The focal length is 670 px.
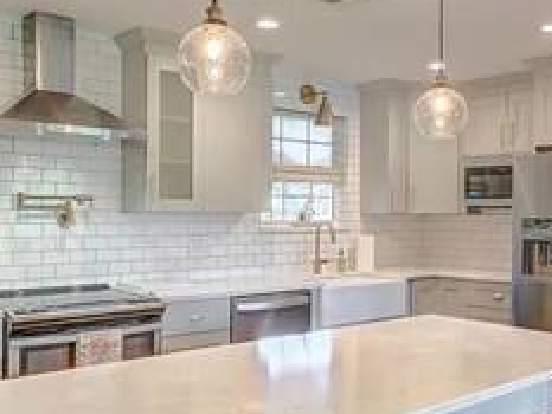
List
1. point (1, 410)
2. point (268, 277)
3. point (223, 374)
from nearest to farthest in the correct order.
point (1, 410) < point (223, 374) < point (268, 277)

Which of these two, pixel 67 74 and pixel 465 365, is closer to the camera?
pixel 465 365

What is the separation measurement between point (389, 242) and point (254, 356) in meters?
3.47

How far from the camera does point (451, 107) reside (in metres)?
2.60

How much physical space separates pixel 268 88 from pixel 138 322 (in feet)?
5.96

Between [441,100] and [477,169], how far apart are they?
8.77 feet

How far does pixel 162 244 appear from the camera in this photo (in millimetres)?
4441

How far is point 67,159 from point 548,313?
3.03 m

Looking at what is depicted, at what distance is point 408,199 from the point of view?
5.35 m

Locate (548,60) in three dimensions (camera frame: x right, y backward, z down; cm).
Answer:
(182, -427, -98)

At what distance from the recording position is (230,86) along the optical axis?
82.7 inches

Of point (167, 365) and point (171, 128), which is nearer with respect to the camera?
point (167, 365)

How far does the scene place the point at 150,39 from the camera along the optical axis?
3993 millimetres

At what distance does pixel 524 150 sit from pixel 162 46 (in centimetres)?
266

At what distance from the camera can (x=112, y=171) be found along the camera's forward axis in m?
4.21

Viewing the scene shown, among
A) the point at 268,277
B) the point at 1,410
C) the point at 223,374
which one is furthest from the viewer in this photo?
the point at 268,277

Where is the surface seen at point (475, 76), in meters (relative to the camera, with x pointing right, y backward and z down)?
(1.55, -5.03, -1.01)

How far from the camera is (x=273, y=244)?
502 centimetres

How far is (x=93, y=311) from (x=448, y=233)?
3294mm

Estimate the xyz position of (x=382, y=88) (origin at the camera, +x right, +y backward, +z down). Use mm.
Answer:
(876, -5308, -957)

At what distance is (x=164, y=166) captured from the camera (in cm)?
414

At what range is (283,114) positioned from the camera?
5116 mm

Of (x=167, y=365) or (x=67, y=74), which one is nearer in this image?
(x=167, y=365)
